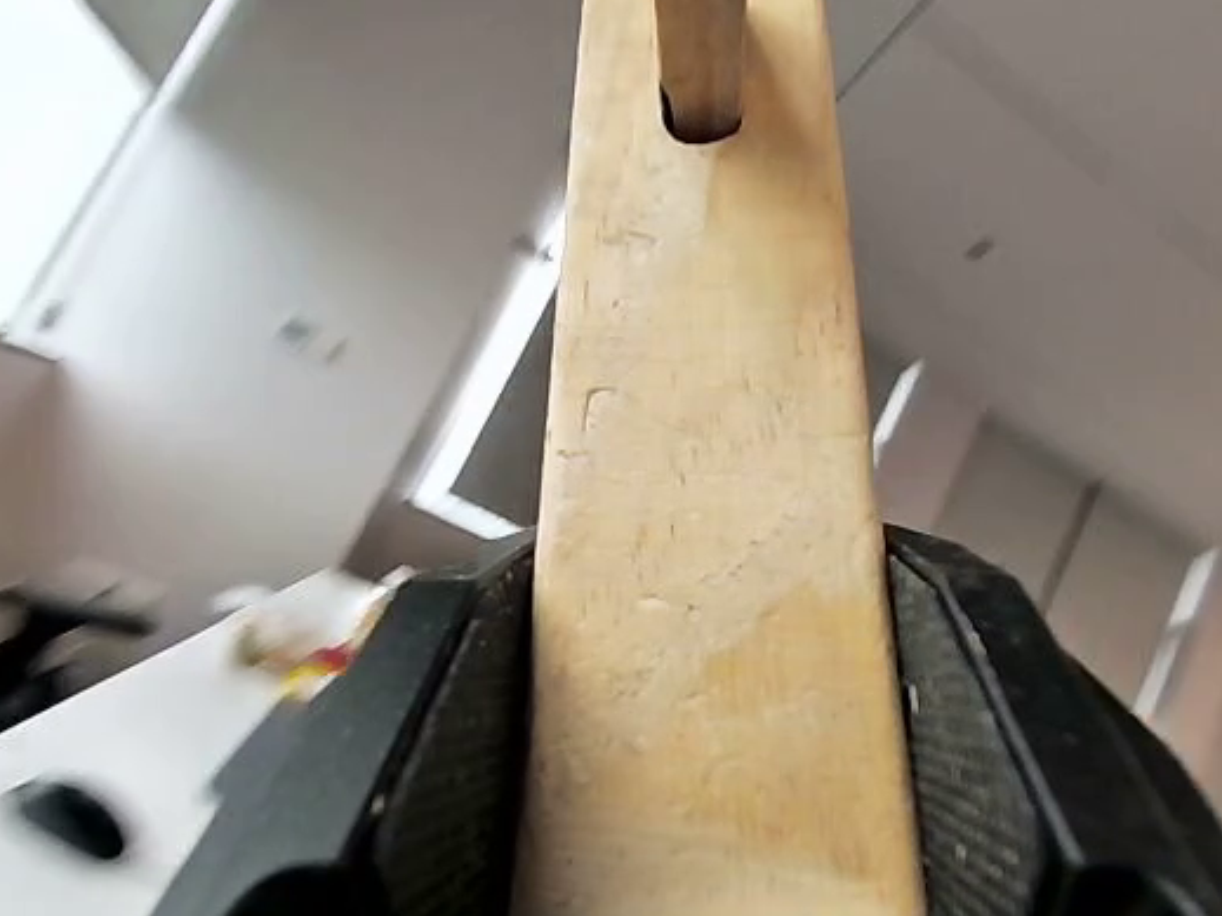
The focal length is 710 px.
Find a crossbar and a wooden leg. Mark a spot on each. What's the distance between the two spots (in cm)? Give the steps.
Crossbar: at (700, 3), depth ≈ 8.4 cm
Wooden leg: at (709, 474), depth ≈ 8.5 cm
Gap across the image ≈ 5.5 cm
Depth gap = 8.5 − 8.4 = 0.1 cm
Straight-line distance = √(gap across the image² + depth gap²) = √(5.5² + 0.1²) = 5.5 cm
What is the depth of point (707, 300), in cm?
9.2
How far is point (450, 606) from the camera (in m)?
0.069
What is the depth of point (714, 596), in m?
0.080
